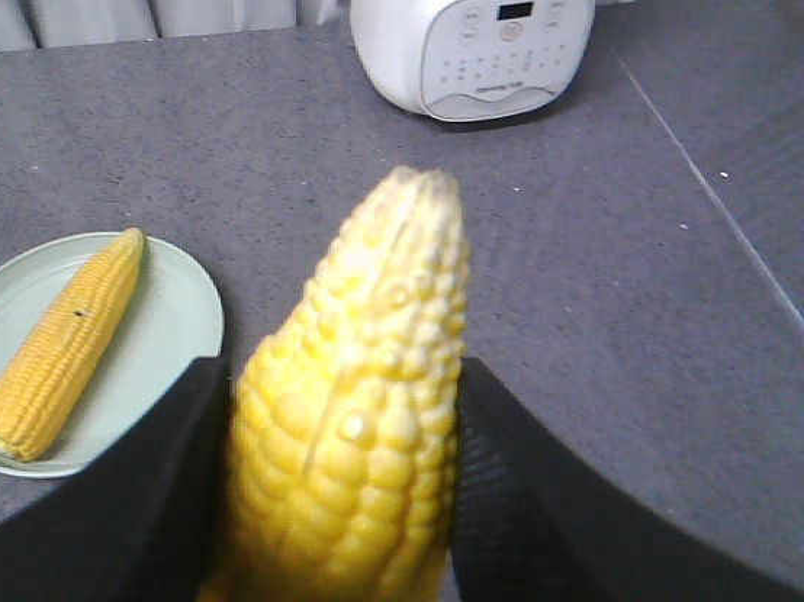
With the gripper at the image centre, which of its sides is more likely to bump the green plate located at <173, 319>, right or left?
left

If the camera had to face the green plate located at <173, 319> squarely, which way would it rotate, left or right?
left

